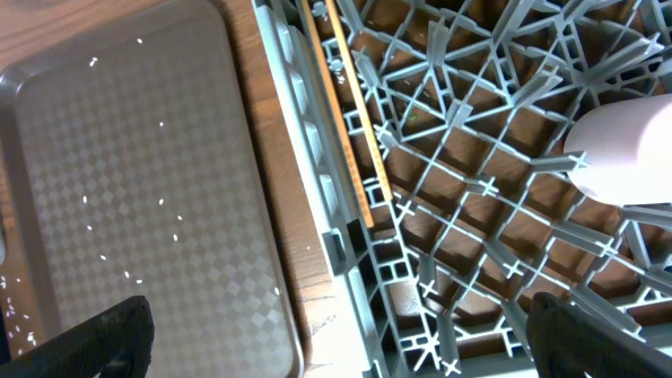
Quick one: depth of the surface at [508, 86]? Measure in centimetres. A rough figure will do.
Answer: 29 centimetres
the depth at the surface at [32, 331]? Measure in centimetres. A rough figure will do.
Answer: 43 centimetres
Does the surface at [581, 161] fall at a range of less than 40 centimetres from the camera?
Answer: yes
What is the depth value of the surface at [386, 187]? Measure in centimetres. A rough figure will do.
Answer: 31 centimetres
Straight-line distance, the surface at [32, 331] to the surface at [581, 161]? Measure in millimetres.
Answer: 579 millimetres
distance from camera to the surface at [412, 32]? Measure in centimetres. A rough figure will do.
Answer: 31 centimetres
